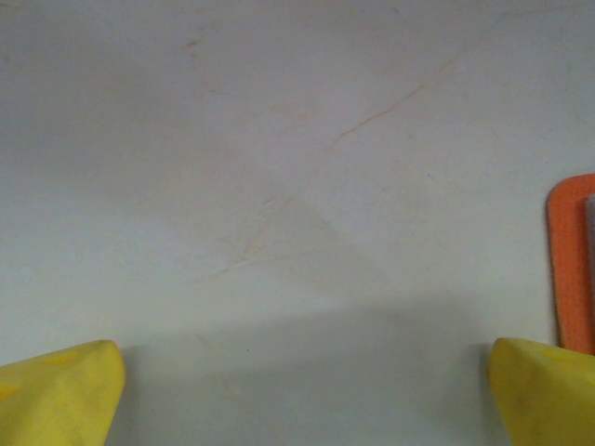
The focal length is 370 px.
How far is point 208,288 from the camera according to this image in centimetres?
9.9

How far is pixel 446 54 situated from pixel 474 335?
73mm

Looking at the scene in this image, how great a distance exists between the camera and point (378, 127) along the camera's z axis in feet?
0.31

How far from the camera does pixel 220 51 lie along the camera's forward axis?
9.3cm

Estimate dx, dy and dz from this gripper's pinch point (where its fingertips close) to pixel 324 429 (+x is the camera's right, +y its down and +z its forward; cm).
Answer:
(0.6, 2.3, 0.8)

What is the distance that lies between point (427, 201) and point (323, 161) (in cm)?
2.9

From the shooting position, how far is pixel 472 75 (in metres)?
0.09

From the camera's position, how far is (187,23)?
0.305 feet

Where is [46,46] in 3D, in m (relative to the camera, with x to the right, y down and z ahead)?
(-0.066, -0.046, 0.095)

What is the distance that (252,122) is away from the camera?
0.310ft

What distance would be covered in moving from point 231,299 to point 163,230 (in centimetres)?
2.6

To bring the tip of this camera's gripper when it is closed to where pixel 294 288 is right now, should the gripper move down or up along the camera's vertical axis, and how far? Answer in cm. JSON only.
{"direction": "up", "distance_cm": 1.7}

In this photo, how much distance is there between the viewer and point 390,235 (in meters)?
0.10

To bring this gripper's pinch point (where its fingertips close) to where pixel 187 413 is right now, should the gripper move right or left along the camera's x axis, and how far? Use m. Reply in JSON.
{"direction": "left", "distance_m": 0.033}

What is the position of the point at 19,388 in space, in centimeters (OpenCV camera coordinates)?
(-5.3, 3.2, 6.9)

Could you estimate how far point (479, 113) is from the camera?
0.301 ft

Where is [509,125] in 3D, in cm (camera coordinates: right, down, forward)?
(5.4, -2.4, 9.2)

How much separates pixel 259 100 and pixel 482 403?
0.330ft

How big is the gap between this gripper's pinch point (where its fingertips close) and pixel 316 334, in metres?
0.008

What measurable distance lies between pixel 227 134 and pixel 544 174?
0.08 m

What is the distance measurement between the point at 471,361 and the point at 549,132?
0.207 ft

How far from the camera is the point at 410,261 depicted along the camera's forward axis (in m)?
0.10
